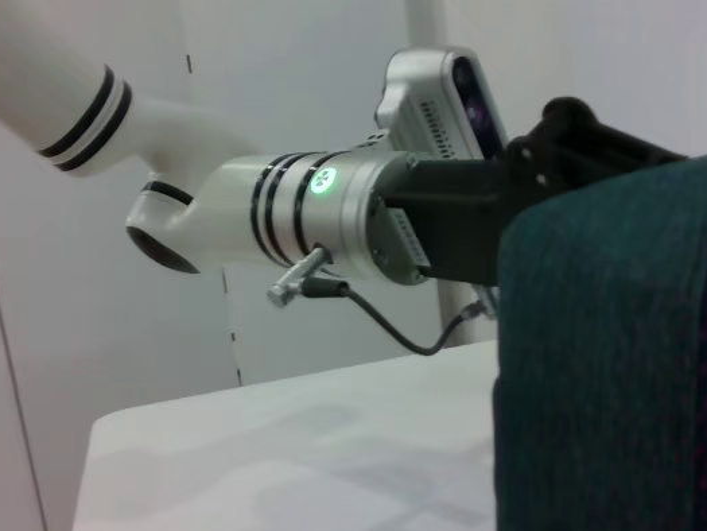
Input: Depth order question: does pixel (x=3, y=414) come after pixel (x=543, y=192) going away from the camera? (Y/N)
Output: Y
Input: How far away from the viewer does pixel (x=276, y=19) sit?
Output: 4.4 ft
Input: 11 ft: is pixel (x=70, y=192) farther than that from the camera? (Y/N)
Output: N
